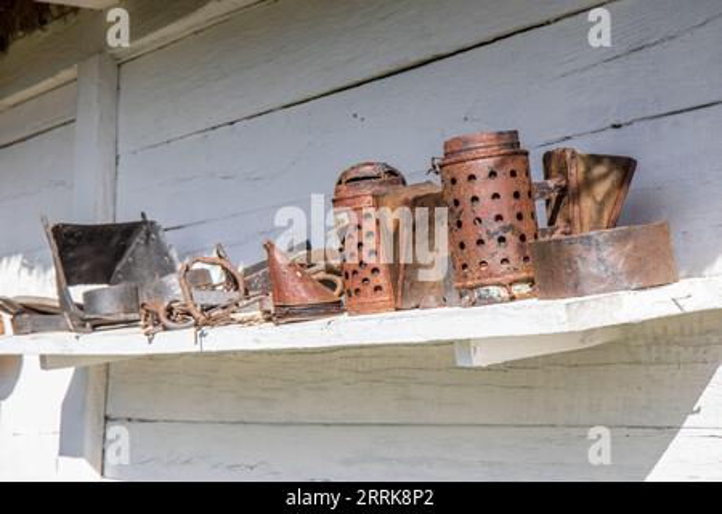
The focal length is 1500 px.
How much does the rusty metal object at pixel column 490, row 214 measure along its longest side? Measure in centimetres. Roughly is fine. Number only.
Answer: 19
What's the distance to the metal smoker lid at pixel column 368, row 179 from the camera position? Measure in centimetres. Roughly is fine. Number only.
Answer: 184
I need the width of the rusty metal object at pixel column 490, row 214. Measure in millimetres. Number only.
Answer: 96
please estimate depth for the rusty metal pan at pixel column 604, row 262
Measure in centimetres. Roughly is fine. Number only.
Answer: 161
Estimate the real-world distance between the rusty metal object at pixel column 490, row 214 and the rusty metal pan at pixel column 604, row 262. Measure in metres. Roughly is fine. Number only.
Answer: 0.15
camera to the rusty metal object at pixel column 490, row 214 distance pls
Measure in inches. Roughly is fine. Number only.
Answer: 67
